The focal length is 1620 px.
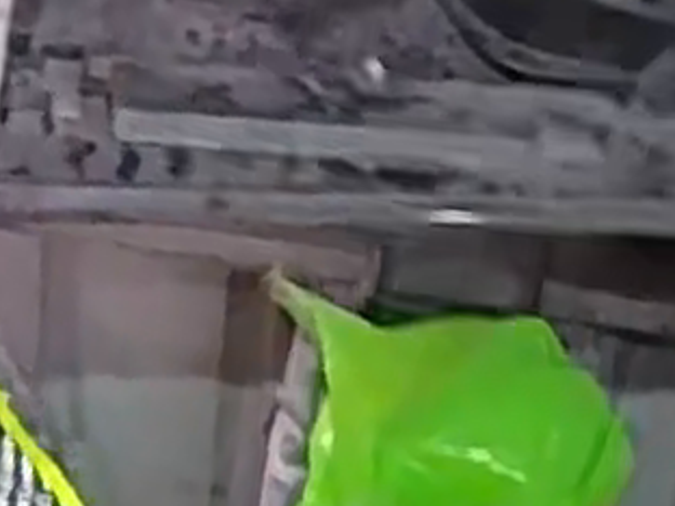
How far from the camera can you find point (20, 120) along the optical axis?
1183mm

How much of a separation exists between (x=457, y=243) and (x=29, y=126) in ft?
1.826

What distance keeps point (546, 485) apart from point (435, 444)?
3.74 inches

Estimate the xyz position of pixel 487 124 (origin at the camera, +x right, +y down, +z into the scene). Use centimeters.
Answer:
(10.7, -9.2, 117.5)

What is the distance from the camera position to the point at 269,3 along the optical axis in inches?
53.93

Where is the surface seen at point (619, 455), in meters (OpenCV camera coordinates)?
(0.235, 0.169, 1.371)

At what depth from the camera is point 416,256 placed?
5.345 ft

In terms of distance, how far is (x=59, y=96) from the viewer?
3.861ft

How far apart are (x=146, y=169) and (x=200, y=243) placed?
39.0cm

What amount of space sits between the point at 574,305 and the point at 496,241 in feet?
0.353

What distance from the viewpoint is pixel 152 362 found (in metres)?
1.824

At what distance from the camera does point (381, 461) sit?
136.0 centimetres

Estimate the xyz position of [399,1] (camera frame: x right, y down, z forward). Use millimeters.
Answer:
(50, -206, 1336)

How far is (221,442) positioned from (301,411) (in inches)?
13.75

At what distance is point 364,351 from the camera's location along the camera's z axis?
1400 millimetres

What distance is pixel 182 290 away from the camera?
68.95 inches

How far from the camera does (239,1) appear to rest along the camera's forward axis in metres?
1.369
